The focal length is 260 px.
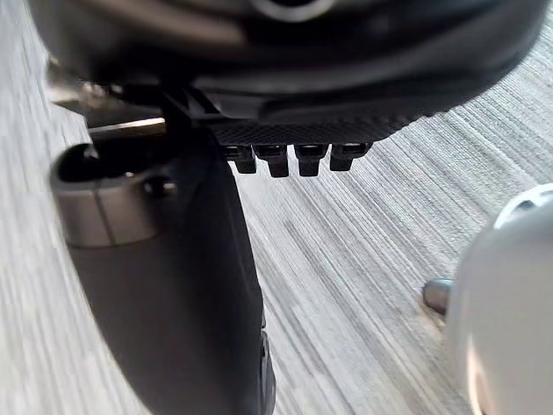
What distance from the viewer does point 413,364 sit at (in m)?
0.510

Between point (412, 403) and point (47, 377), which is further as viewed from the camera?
point (47, 377)

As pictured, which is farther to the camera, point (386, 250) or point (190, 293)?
point (386, 250)

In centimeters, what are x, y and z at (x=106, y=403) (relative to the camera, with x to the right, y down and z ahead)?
(-47.7, 55.1, 73.9)

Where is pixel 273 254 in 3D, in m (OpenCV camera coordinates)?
(-0.007, 0.119, 0.662)

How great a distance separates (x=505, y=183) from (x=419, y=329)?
0.336 metres

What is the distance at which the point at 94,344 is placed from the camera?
79.7 centimetres

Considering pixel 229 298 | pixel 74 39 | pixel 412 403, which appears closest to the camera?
pixel 74 39

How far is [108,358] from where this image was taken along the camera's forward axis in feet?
2.495

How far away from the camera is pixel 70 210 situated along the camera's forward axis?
4.7cm

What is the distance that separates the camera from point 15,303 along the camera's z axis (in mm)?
1047

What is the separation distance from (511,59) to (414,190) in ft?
1.917

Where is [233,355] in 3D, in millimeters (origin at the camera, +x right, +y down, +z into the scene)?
(-11, 38, 68)

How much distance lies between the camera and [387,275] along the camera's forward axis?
556 mm

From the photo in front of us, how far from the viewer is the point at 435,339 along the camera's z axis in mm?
507

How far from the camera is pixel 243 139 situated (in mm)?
75

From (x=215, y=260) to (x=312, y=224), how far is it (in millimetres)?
587

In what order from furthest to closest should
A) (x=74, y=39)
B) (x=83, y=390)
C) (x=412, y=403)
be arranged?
1. (x=83, y=390)
2. (x=412, y=403)
3. (x=74, y=39)

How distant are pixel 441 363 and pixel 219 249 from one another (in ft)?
2.014

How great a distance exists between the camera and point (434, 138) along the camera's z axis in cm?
58.0

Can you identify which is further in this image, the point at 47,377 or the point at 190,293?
the point at 47,377

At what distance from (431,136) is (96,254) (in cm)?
67.3

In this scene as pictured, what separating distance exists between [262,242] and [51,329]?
0.835 meters
